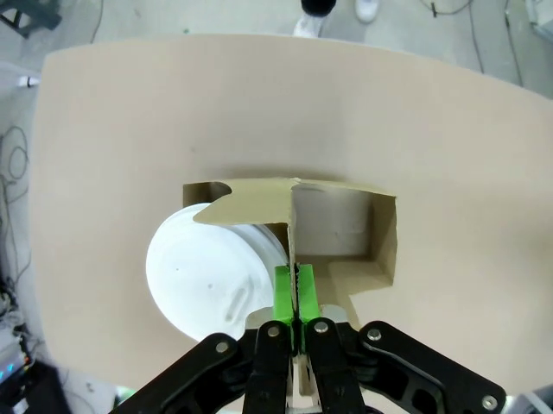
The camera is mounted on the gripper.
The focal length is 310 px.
camera-to-spot at (200,67) distance - 0.40 meters
camera-to-spot at (538,162) distance - 0.39 meters
camera depth of the spot at (145,160) - 0.42 meters
depth at the spot at (427,306) - 0.43 meters
direct distance the brown cardboard carrier @ (346,233)–the spot at (538,162) - 0.37 meters
real distance the spot at (168,345) to the spot at (200,67) - 0.43 meters
distance between the spot at (427,306) and the spot at (124,208) - 0.48 meters
